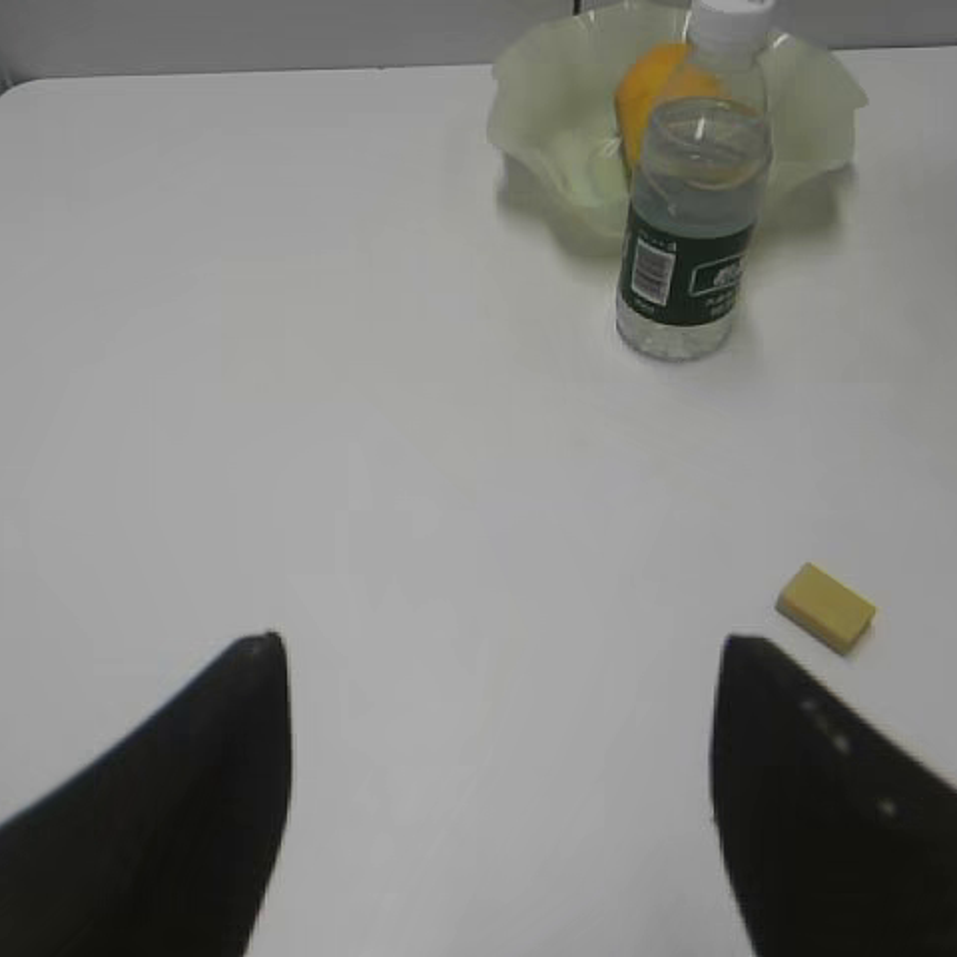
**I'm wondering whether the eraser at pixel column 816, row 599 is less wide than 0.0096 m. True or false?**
False

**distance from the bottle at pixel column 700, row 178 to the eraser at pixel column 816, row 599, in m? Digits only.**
0.178

